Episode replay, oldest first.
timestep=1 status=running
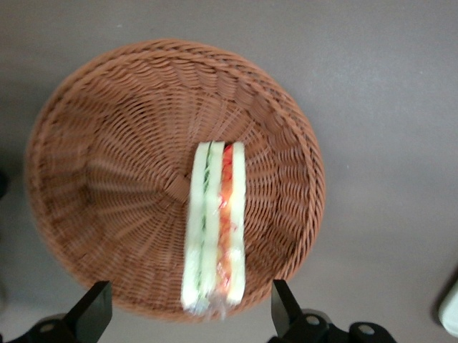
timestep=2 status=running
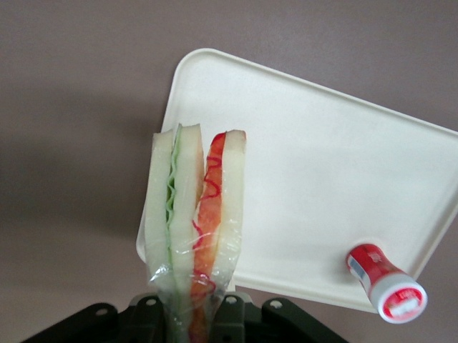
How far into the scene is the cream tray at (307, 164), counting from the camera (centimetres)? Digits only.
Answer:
33.2
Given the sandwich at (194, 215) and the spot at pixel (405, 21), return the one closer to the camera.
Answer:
sandwich at (194, 215)
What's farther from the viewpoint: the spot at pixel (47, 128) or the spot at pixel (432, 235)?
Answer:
spot at pixel (432, 235)
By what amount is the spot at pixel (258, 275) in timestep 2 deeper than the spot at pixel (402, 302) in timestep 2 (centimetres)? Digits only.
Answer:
8.3
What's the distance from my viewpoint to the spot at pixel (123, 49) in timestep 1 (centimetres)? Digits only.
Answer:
23.8
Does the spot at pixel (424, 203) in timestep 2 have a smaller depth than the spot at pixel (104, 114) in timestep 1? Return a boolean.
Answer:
false
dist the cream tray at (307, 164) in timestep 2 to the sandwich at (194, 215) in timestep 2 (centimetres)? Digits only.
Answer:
24.1
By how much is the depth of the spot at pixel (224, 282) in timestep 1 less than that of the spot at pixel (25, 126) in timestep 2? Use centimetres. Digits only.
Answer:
8.3
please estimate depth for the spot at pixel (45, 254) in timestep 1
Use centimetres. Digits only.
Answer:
34.9
